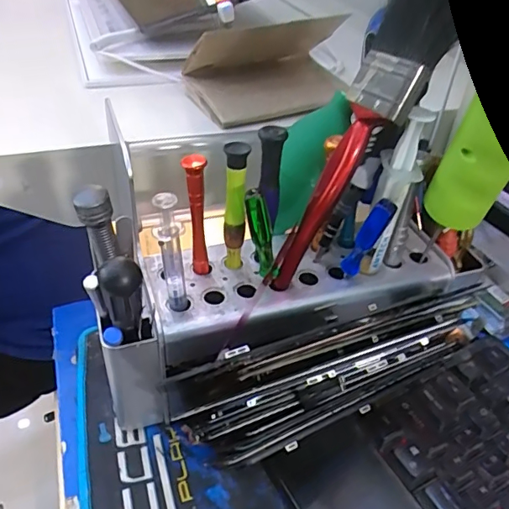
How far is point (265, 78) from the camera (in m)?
0.403
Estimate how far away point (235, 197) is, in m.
0.292
